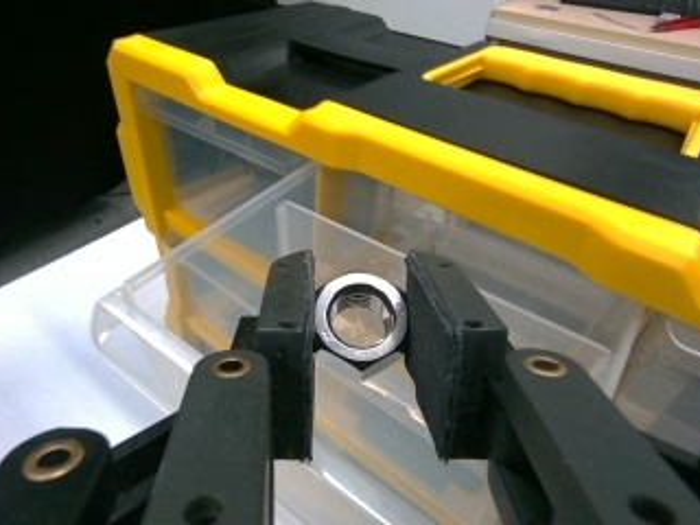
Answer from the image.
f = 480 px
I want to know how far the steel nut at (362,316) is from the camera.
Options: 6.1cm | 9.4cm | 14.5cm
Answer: 9.4cm
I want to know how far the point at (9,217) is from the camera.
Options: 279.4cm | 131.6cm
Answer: 131.6cm
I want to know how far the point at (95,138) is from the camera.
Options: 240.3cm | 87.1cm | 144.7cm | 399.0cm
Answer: 144.7cm
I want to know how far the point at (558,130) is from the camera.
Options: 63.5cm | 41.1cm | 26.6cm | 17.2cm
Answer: 17.2cm
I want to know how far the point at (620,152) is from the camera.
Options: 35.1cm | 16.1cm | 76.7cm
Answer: 16.1cm
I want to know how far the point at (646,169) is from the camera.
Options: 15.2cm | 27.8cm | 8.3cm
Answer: 15.2cm
